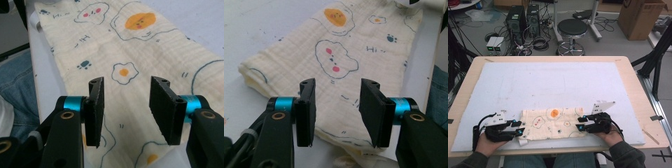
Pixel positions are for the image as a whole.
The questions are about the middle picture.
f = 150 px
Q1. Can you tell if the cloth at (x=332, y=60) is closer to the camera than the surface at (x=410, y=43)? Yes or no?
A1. Yes.

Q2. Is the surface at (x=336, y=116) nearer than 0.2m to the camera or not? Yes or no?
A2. Yes.

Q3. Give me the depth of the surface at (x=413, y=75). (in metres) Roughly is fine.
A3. 0.20

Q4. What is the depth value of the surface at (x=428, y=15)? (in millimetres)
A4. 316

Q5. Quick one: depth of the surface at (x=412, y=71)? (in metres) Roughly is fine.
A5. 0.20

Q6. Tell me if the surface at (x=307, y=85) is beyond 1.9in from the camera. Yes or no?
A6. Yes.

